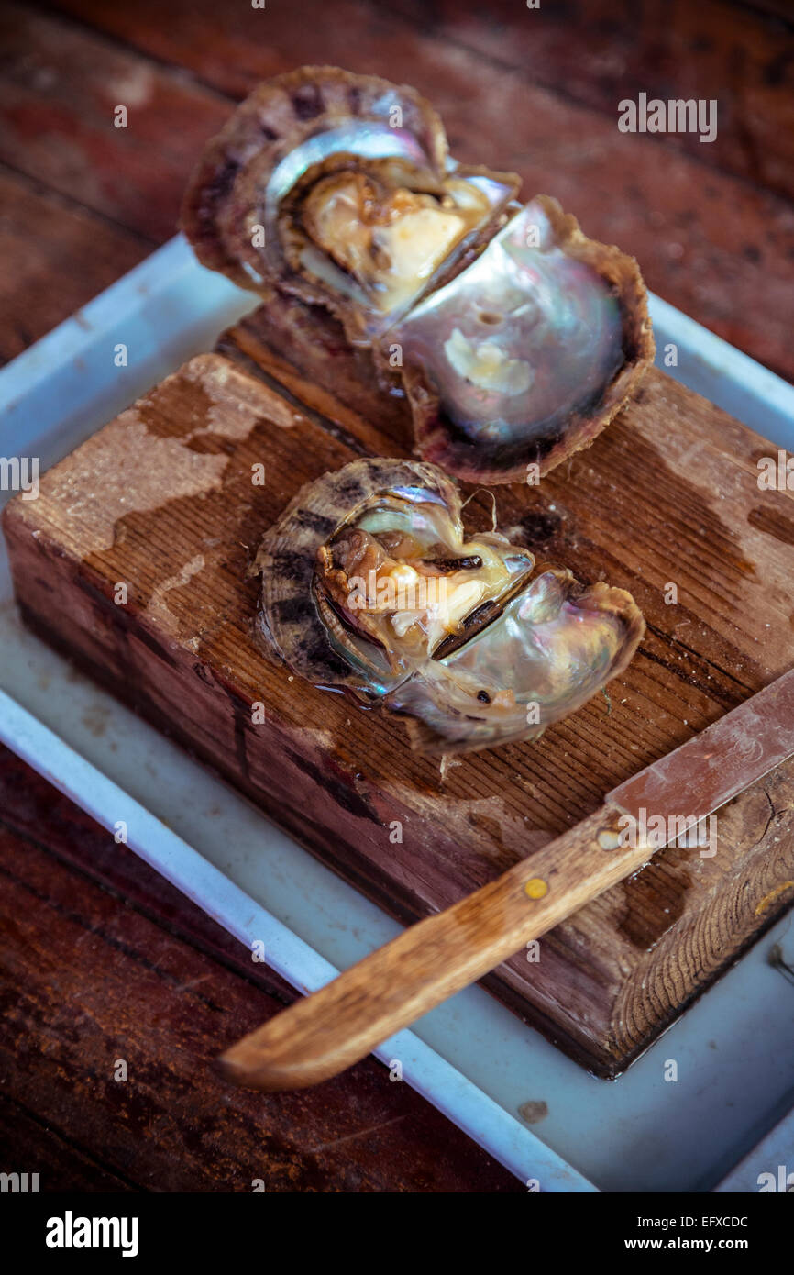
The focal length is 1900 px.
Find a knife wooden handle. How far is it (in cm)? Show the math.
Location: (434, 961)
Edges: (238, 1084), (647, 847)
Size in pixels = √((647 − 238)² + (1084 − 847)²) = 473 px
True size ≈ 11.5 cm
Distance from the camera = focal length × true size / size in pixels = 1900 × 11.5 / 473 = 46.2 cm
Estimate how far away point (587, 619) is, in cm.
51.6
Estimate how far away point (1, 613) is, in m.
0.604
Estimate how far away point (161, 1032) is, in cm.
56.3
